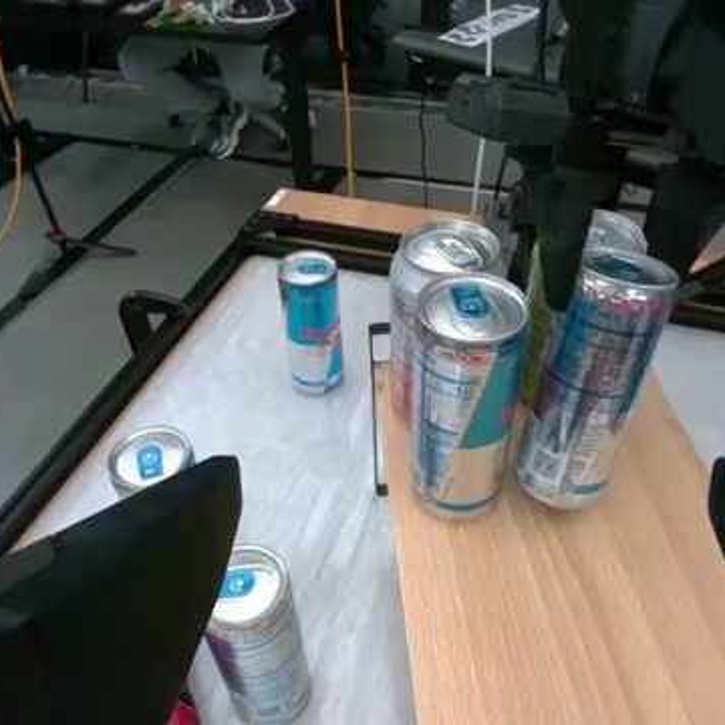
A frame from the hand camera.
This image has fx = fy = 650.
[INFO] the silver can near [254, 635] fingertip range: 281 mm.
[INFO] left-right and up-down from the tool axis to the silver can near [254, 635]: Left by 93 mm and down by 195 mm.
